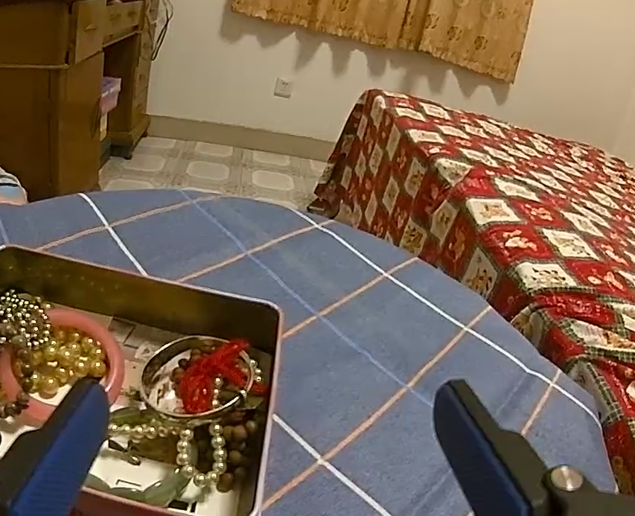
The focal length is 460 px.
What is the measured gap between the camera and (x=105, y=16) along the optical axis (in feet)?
3.677

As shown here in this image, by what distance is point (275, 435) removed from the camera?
0.253 m

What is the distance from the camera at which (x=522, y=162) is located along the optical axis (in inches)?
40.53

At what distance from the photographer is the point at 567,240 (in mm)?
618

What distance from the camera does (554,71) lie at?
7.286 ft

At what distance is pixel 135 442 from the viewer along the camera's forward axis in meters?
0.217

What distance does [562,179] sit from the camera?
3.341 feet

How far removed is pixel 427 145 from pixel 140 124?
1.567 meters

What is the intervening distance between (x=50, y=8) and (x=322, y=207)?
1.216 m

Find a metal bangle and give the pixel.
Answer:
(191, 383)

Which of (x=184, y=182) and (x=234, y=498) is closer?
(x=234, y=498)

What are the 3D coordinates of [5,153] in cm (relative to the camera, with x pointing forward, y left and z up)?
(102.7, 85.5, 29.6)

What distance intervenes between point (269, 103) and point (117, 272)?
213.6cm

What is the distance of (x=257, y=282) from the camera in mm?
370

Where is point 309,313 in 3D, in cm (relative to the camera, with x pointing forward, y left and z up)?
(35.2, 0.6, -4.3)

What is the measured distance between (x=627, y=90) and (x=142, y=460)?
3172 millimetres

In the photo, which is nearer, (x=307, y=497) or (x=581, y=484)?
(x=581, y=484)

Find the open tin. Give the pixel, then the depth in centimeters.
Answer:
[142, 473], 20.5 centimeters

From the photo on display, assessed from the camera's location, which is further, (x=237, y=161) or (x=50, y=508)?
(x=237, y=161)
